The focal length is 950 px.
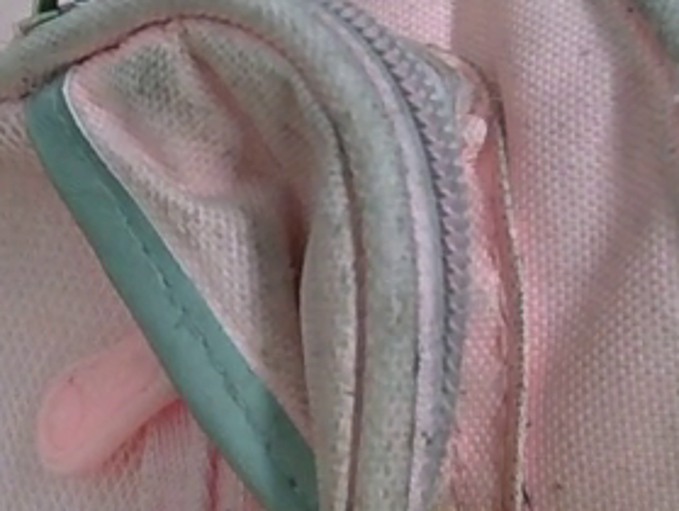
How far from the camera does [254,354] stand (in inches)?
3.85

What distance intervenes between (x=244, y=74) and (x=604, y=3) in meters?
0.04

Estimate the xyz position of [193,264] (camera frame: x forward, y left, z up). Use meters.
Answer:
(0.103, 0.016, -0.001)

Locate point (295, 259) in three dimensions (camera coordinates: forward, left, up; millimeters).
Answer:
(101, 5, 0)

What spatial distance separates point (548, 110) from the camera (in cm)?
10.9

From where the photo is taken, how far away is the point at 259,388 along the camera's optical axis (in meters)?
0.10

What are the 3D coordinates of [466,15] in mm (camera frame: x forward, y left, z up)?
(115, -16, 29)

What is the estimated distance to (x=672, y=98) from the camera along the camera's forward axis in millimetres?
100

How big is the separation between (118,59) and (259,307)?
0.04 m

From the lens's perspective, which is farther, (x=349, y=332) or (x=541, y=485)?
(x=541, y=485)

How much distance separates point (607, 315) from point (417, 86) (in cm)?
3.3

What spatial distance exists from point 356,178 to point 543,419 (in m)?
0.04

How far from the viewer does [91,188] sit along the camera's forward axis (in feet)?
0.36

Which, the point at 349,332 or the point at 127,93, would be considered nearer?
the point at 349,332

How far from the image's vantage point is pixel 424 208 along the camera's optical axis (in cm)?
8.4

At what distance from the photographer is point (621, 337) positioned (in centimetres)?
10.0

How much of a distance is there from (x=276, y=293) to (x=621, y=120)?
42 millimetres

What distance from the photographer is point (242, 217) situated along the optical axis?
0.10 metres

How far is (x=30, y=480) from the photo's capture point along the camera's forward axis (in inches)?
5.57

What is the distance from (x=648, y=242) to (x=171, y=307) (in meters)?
0.05
